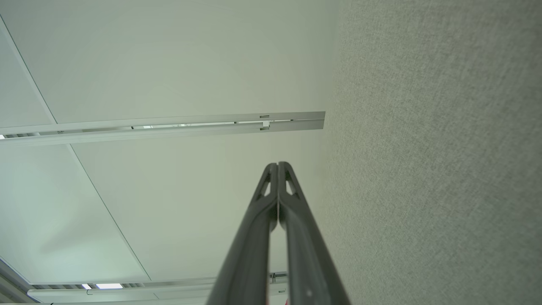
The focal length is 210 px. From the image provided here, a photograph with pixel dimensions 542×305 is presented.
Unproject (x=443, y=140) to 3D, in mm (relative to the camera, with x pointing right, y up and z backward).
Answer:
(122, 8, -145)

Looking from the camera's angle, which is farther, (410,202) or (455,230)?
(410,202)

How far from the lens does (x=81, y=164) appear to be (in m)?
0.840

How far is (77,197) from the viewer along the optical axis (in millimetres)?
918

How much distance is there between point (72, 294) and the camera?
1.310m

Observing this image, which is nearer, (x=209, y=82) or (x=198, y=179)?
(x=209, y=82)

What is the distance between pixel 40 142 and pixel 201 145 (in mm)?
616

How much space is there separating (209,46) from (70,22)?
1.393 feet

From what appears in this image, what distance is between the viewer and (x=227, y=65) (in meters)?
0.688

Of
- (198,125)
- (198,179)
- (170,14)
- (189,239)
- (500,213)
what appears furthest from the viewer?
(189,239)

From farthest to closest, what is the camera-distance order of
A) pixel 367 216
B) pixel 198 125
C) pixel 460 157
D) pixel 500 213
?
1. pixel 198 125
2. pixel 367 216
3. pixel 460 157
4. pixel 500 213

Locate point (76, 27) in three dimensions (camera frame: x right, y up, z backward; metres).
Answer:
(-0.597, 0.384, -0.605)

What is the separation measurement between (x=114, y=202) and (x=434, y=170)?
1.205 metres

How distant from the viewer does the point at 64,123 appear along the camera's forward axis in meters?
0.759

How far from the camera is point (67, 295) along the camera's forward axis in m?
1.301

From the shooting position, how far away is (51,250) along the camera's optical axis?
3.573ft

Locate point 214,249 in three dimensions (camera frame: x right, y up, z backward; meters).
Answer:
(-0.324, -0.556, -1.185)

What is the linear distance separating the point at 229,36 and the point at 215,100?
21.5cm

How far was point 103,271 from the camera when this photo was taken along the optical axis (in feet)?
3.985

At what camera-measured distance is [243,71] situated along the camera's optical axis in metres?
0.700

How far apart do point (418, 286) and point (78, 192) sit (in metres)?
1.236

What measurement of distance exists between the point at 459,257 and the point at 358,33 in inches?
10.11

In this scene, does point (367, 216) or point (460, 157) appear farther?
point (367, 216)
